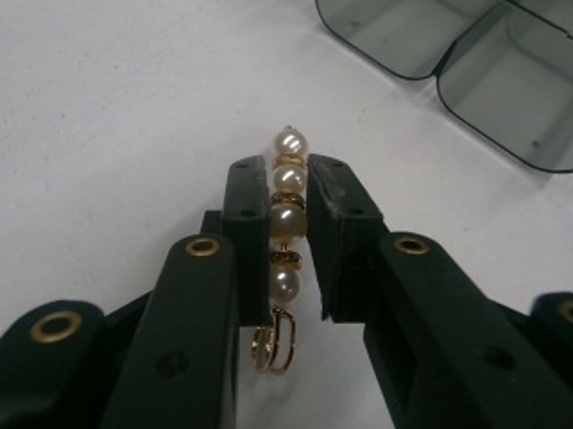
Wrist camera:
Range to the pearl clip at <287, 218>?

Roughly 10.0 centimeters from the viewpoint.

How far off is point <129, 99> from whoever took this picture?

It's about 13.7 centimeters away.

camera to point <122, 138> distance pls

Estimated at 13.0 centimeters.

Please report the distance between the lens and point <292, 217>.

I'd estimate 10.1 centimeters.

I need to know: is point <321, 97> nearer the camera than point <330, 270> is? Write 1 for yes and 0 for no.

0

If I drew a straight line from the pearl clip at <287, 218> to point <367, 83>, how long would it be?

8.6 centimeters or so.

